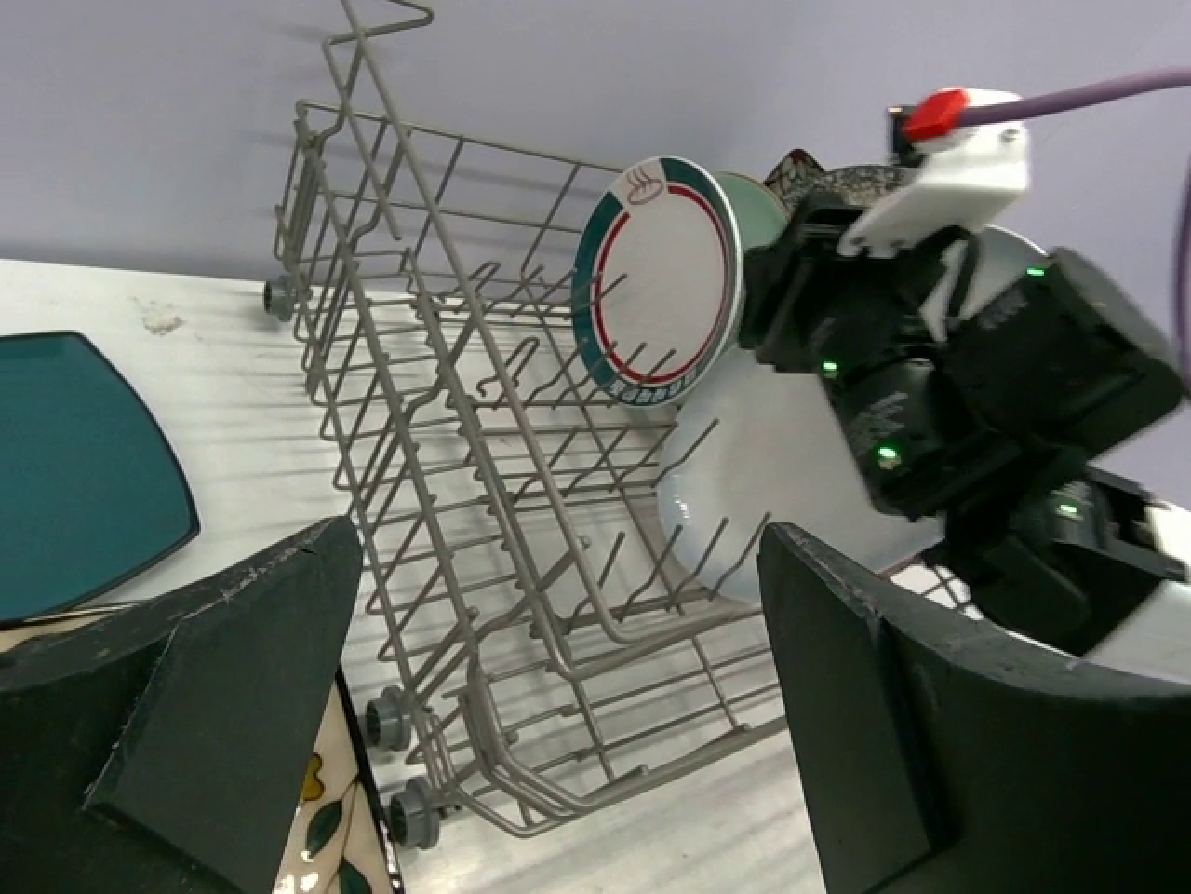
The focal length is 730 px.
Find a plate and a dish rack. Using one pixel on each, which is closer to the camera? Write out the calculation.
Plate: pixel (659, 293), depth ≈ 59.9 cm
Dish rack: pixel (568, 675), depth ≈ 27.6 cm
Comparison: 27.6 < 59.9
Answer: dish rack
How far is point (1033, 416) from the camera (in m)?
0.275
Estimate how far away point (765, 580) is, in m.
0.144
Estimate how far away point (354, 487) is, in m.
0.465
